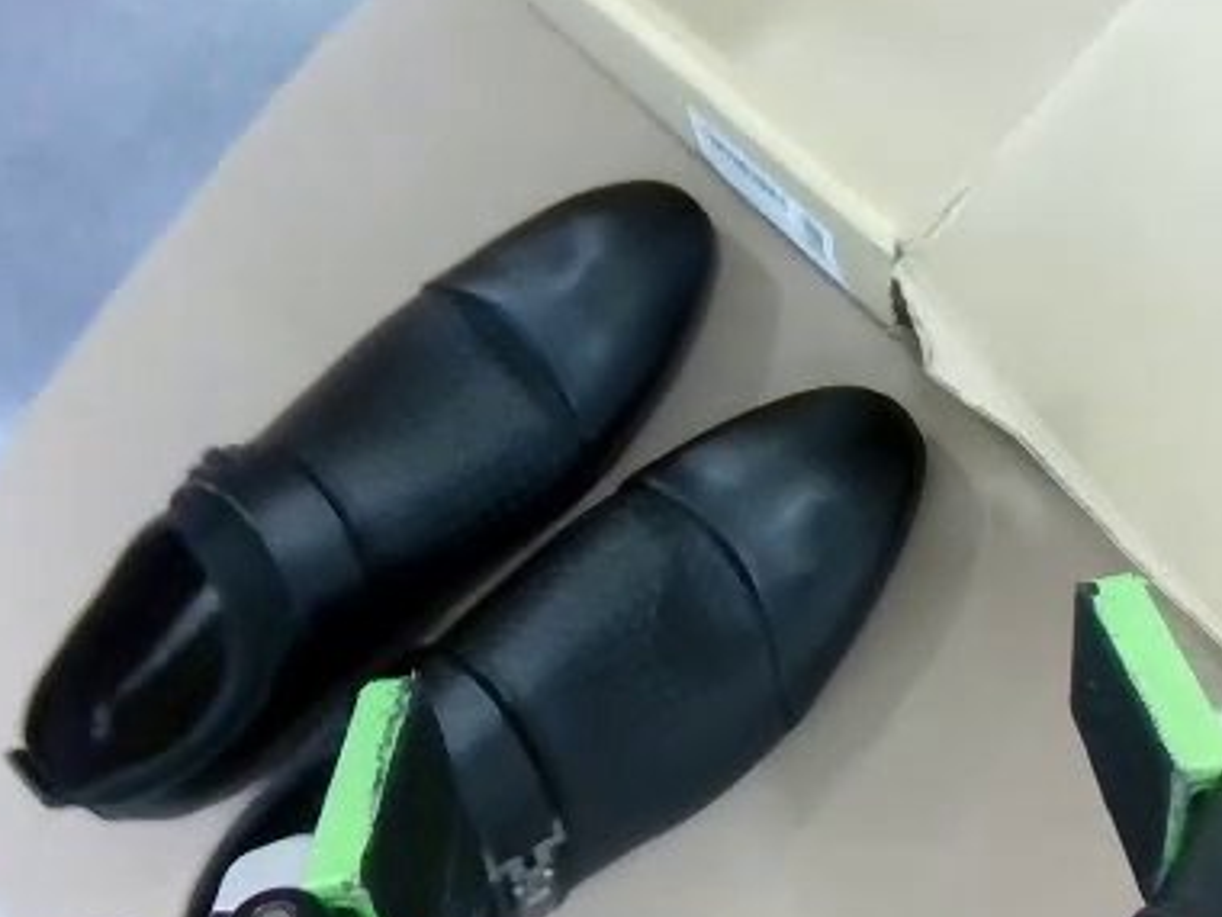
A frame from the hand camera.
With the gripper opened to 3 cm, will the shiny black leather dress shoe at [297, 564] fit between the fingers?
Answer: No
